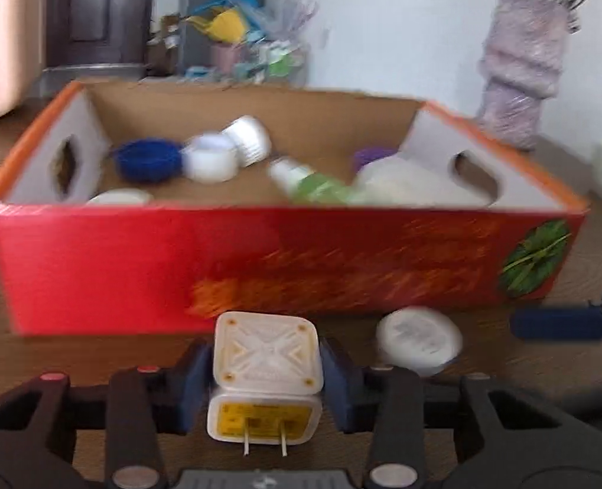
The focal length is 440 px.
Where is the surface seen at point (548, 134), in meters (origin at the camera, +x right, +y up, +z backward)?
(0.500, 0.216, -0.767)

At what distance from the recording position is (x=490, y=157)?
12.74 inches

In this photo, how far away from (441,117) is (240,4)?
2.266 metres

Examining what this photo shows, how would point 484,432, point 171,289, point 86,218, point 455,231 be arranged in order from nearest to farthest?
point 484,432 < point 86,218 < point 171,289 < point 455,231

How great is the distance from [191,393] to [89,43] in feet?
15.847

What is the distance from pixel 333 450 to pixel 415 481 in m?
0.107

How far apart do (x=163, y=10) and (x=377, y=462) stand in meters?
4.721

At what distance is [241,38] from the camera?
7.317 feet

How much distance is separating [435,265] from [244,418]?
0.422ft

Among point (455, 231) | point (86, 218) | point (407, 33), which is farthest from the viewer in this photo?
point (407, 33)

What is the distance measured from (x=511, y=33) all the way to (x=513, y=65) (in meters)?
0.049

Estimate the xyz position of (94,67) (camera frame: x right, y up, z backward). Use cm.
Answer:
(-214.1, 186.7, -400.4)

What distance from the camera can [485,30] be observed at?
0.924m

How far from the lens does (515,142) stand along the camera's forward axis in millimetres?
609

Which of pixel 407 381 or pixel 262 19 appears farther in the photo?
pixel 262 19

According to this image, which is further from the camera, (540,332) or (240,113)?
(240,113)

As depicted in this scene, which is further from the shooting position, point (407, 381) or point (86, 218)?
point (86, 218)

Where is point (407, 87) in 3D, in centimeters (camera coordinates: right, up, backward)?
(33.3, 47.8, -127.0)

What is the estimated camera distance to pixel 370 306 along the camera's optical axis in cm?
21.9

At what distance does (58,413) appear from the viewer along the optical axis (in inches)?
2.92

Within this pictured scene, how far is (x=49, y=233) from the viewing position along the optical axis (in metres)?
0.148

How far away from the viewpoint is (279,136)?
39.0cm

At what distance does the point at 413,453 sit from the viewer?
2.64 inches
